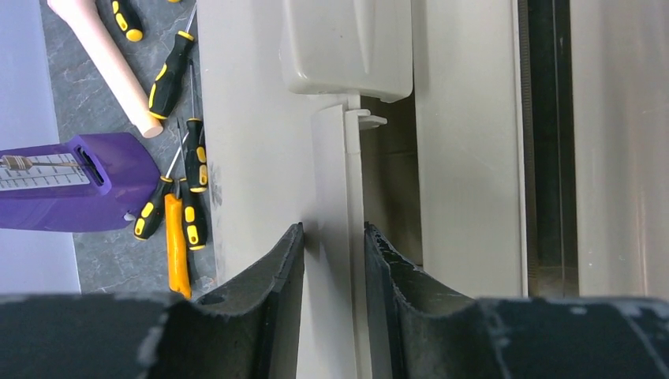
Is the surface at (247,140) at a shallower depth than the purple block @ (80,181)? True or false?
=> true
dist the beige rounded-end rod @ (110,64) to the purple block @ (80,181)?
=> approximately 149 mm
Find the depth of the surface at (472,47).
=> approximately 144 mm
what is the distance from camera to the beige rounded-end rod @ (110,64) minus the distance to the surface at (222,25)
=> approximately 230 mm
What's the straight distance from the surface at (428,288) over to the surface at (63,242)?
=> approximately 590 mm
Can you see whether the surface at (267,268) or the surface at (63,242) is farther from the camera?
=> the surface at (63,242)
